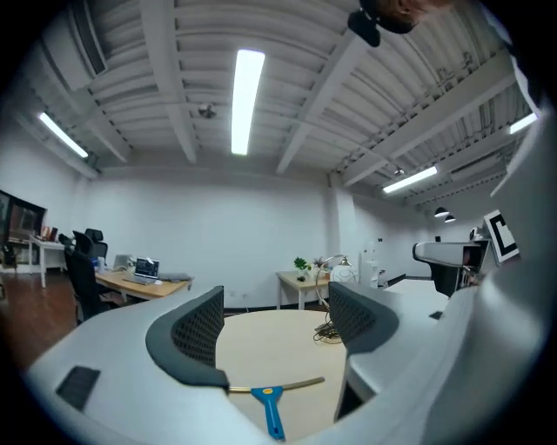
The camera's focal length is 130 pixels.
Taking 2 m as the threshold, is pixel <327, 181> beyond it from the camera?
yes

Taking 5 m as the threshold, is pixel <367, 187> beyond it from the camera?
no

Taking 4.6 m as the threshold, is pixel <180, 264> beyond it from the camera?
no

Taking 2 m as the threshold, is pixel <255, 208> beyond it from the camera?
yes

